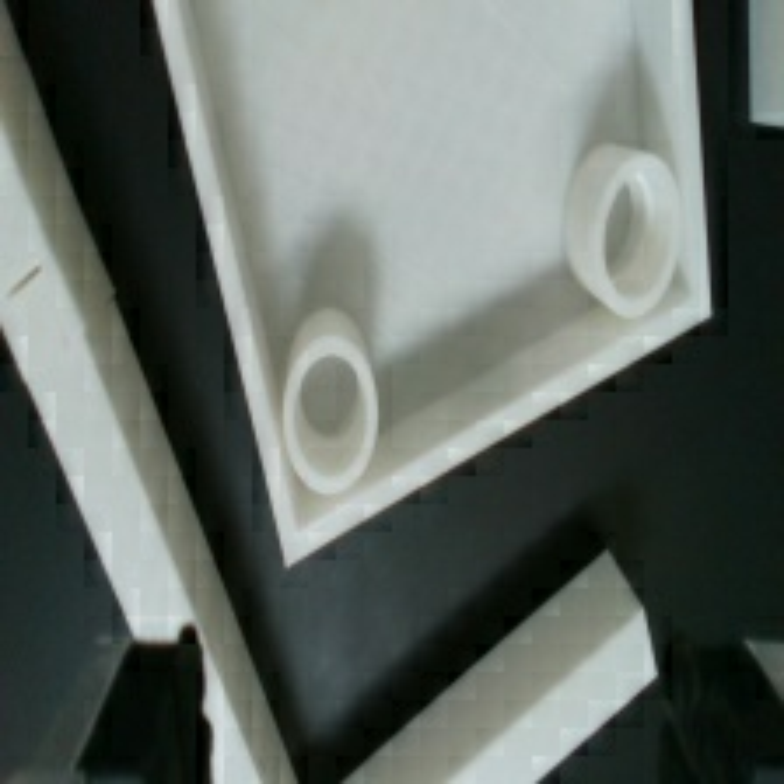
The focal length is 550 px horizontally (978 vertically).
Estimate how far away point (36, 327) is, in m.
0.17
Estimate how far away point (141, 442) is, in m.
0.19
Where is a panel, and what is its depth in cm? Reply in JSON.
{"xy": [386, 176], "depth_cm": 20.6}
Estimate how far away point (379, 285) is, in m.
0.21
